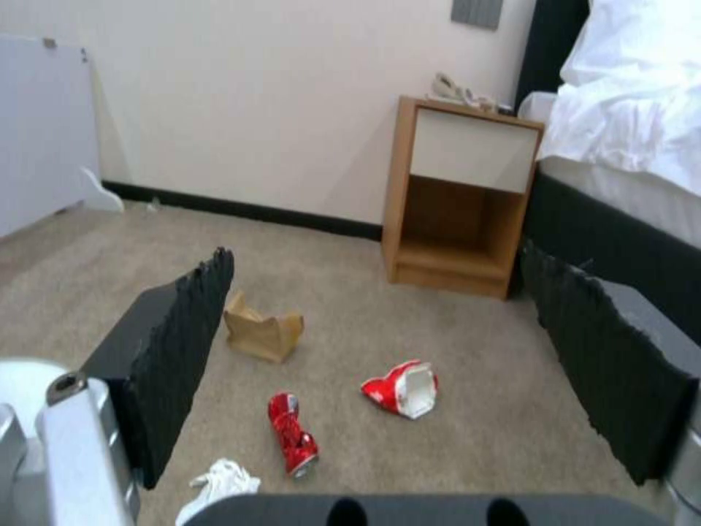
How much distance separates the camera from point (461, 163)? Tell me briefly. Point (461, 163) sits about 108.2 cm away.
point (491, 125) further from lens than point (230, 160)
True or false? false
Estimate the extra distance from the camera to point (393, 142) compared with point (1, 324). Tell me briefly. Approximately 59.8 cm.
What depth does the camera see point (545, 233) at? Tell me briefly. It's roughly 107.5 cm from the lens.
dist point (393, 142) to point (225, 128)? Tell me briefly. I'd say 64.4 cm.
Please tell me the depth of point (225, 128) as seen from the camera. Tell me briefly. I'd estimate 137.0 cm.
What's the spatial distance between point (491, 125) and point (545, 233)? Tell me briefly. 29.5 cm
How far is point (1, 324) away from point (230, 160)? Tell me briefly. I'd say 80.8 cm.
